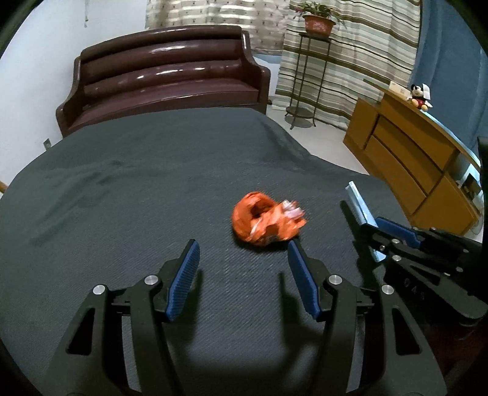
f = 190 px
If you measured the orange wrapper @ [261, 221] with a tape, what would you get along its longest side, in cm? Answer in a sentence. The longest measurement of the orange wrapper @ [261, 221] is around 5.7 centimetres.
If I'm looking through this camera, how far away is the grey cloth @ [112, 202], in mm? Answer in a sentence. From where the picture was taken, the grey cloth @ [112, 202] is about 175 millimetres away.
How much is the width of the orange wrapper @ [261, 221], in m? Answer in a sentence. In reality, the orange wrapper @ [261, 221] is 0.038 metres wide.
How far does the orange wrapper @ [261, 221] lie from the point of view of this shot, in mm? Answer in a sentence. Relative to the camera, the orange wrapper @ [261, 221] sits at a depth of 144 millimetres.
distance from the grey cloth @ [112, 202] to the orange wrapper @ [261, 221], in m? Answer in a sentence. The segment joining the grey cloth @ [112, 202] and the orange wrapper @ [261, 221] has a length of 0.166 metres.
